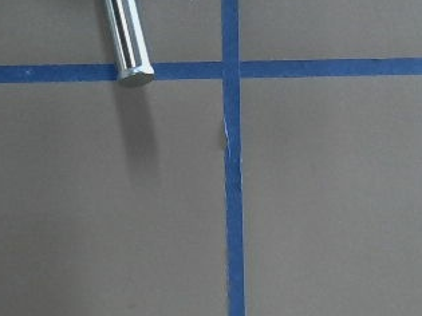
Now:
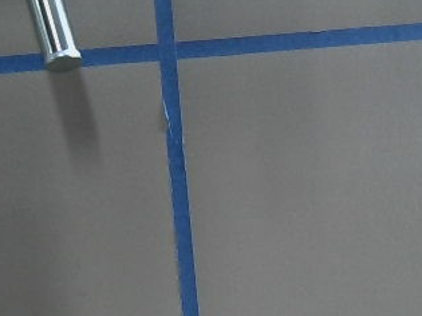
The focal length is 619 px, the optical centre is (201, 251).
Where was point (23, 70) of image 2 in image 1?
[87, 79]
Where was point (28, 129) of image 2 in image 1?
[89, 139]
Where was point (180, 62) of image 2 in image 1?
[243, 81]
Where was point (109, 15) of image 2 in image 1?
[175, 30]
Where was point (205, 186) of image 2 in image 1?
[260, 206]
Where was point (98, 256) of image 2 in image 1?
[149, 269]
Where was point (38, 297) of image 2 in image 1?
[87, 306]
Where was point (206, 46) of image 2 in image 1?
[270, 67]
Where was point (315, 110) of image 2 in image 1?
[373, 137]
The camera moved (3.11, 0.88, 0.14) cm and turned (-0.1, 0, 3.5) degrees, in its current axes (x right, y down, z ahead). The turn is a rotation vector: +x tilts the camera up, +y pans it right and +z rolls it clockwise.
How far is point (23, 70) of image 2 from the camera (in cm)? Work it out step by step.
In image 1: (87, 79)
Lens distortion: small
With the camera's turn undone = (87, 79) rotated by (0.1, 0, -3.5) degrees = (77, 85)
Shift in x = 77 - 23 = 54 px
Pixels from centre = 77 - 201 = -124 px
Depth = (focal length × move right - pixels from centre × move ahead) / shift = (619 × 3.11 - (-124) × 0.14) / 54 = (1925.09 - (-17.36)) / 54 = 1942.45 / 54 = 36.0 cm
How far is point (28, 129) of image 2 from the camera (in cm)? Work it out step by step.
In image 1: (89, 139)
Lens distortion: small
With the camera's turn undone = (89, 139) rotated by (0.1, 0, -3.5) degrees = (82, 145)
Shift in x = 82 - 28 = 54 px
Pixels from centre = 82 - 201 = -119 px
Depth = (focal length × move right - pixels from centre × move ahead) / shift = (619 × 3.11 - (-119) × 0.14) / 54 = (1925.09 - (-16.66)) / 54 = 1941.75 / 54 = 36.0 cm
